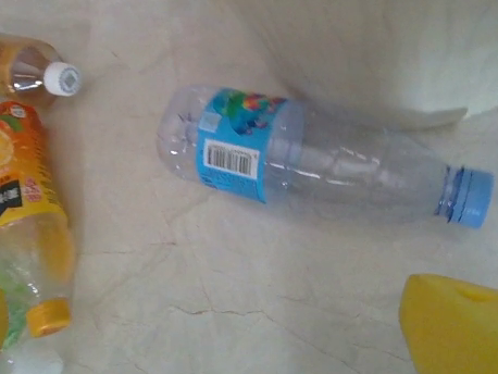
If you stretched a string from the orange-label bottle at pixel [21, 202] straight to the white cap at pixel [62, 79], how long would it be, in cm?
~11.7 centimeters
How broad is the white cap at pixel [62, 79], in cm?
Around 3.4 centimeters, I'd say.
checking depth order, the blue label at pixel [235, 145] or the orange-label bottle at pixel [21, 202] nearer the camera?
The blue label is closer to the camera.
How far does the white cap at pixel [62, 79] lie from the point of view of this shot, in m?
Somewhere near 0.387 meters.
